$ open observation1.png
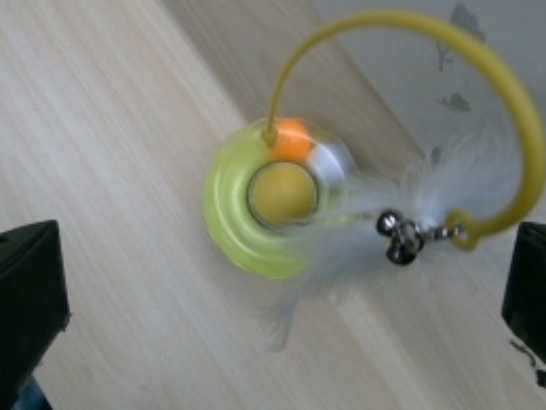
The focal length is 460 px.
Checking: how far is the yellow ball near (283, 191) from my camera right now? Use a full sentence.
From the lens, the yellow ball near (283, 191) is about 232 mm away.
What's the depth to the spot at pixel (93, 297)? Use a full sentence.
The distance between the lens and the spot at pixel (93, 297) is 291 mm.
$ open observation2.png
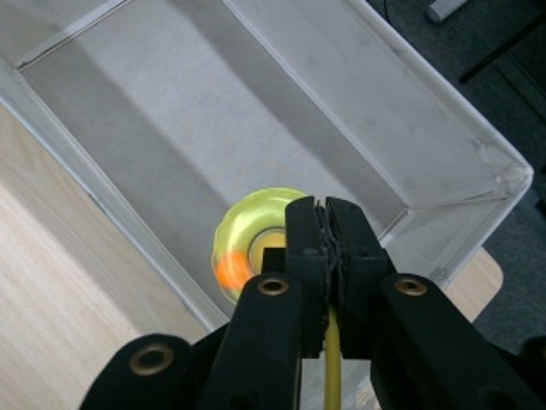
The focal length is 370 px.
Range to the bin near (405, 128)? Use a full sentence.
Relative to the camera, the bin near (405, 128) sits at a depth of 396 mm.
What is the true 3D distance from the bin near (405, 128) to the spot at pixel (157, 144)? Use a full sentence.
The bin near (405, 128) and the spot at pixel (157, 144) sit about 289 mm from each other.
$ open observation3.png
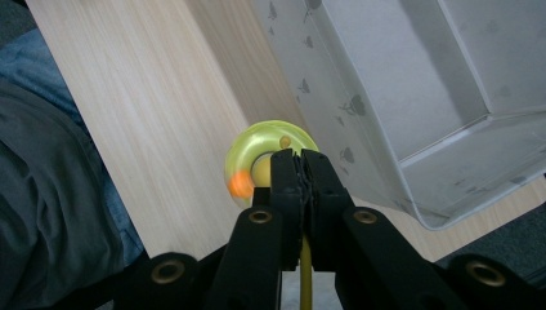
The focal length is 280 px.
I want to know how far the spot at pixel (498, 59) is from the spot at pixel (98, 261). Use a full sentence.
The distance separating the spot at pixel (498, 59) and the spot at pixel (98, 261) is roughly 665 mm.
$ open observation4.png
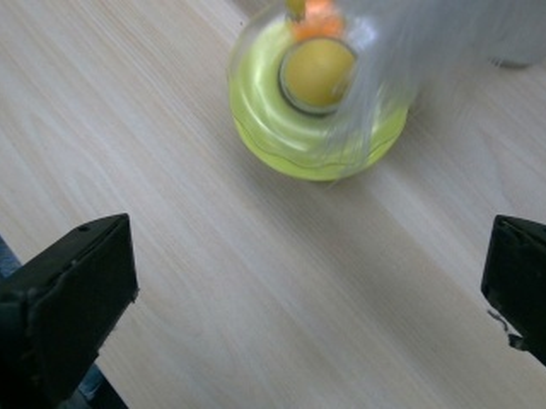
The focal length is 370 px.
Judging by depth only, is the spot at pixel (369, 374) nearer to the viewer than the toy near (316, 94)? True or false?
False.
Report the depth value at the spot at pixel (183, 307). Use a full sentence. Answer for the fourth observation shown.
The distance from the camera to the spot at pixel (183, 307) is 217 mm.
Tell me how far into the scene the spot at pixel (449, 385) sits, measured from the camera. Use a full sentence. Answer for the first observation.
The spot at pixel (449, 385) appears at a camera distance of 283 mm.
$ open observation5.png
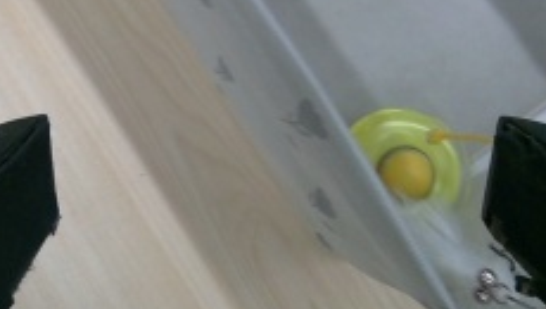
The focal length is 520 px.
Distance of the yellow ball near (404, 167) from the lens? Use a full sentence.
The distance from the camera to the yellow ball near (404, 167) is 368 mm.
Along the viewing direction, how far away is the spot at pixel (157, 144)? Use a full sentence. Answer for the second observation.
The spot at pixel (157, 144) is at a depth of 456 mm.
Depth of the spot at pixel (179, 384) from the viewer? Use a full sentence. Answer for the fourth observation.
The spot at pixel (179, 384) is at a depth of 213 mm.
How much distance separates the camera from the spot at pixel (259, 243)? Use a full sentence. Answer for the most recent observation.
The distance from the camera to the spot at pixel (259, 243) is 391 mm.
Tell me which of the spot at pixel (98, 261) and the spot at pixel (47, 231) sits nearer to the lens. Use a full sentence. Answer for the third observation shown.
Of the spot at pixel (98, 261) and the spot at pixel (47, 231), the camera is closer to the spot at pixel (47, 231).
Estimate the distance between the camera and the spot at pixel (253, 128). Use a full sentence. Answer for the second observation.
The spot at pixel (253, 128) appears at a camera distance of 475 mm.
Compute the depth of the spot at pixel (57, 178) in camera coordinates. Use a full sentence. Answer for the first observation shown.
Along the camera's viewing axis, the spot at pixel (57, 178) is 298 mm out.
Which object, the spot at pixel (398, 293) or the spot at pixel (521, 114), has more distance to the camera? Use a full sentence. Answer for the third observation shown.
Comparing the spot at pixel (521, 114) and the spot at pixel (398, 293), the more distant object is the spot at pixel (521, 114).
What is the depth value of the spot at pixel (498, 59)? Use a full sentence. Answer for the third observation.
The z-distance from the camera to the spot at pixel (498, 59) is 388 mm.
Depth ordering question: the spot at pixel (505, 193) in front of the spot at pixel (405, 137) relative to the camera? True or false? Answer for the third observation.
True.
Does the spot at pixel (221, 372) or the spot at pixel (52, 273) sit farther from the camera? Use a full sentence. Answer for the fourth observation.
Seen from the camera, of the spot at pixel (221, 372) and the spot at pixel (52, 273) the further one is the spot at pixel (221, 372).
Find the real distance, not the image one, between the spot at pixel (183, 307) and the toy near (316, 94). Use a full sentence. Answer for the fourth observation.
distance from the spot at pixel (183, 307) to the toy near (316, 94) is roughly 141 mm
